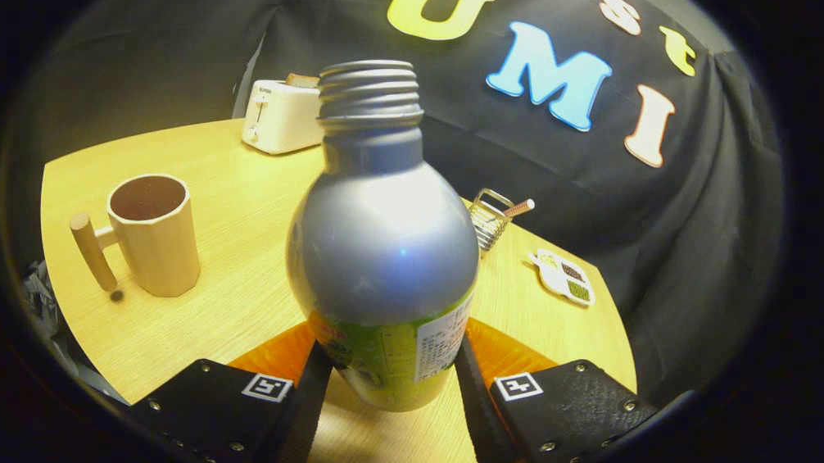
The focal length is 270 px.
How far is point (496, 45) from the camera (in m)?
0.59
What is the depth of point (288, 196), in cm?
44.5
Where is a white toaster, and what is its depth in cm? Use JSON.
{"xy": [280, 116], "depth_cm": 49.0}
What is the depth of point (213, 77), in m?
0.77
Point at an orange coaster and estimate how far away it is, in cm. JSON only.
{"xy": [272, 355], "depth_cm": 9.4}
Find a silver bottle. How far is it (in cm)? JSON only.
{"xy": [382, 242], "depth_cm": 6.6}
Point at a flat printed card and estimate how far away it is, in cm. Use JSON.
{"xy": [563, 276], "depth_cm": 41.4}
